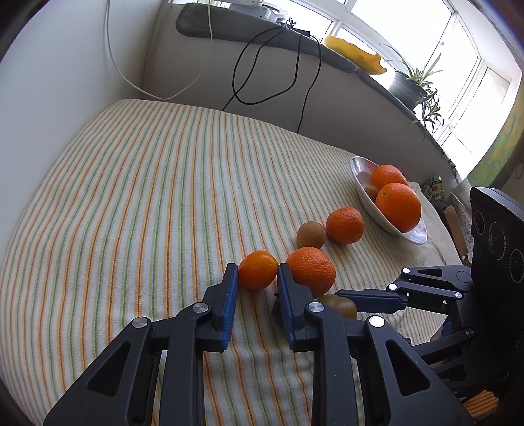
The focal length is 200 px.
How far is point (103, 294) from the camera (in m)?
0.09
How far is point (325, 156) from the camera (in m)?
0.32
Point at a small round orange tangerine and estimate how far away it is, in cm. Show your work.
Pixel: (257, 269)
Endpoints: (258, 250), (258, 290)
Apparent size = 290 − 250 = 40 px
Physical size ≈ 2.5 cm
Depth = focal length × physical size ÷ apparent size = 200 × 2.5 ÷ 40 = 12.5 cm
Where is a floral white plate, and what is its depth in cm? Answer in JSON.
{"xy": [361, 166], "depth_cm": 29.4}
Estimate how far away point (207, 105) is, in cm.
37.4
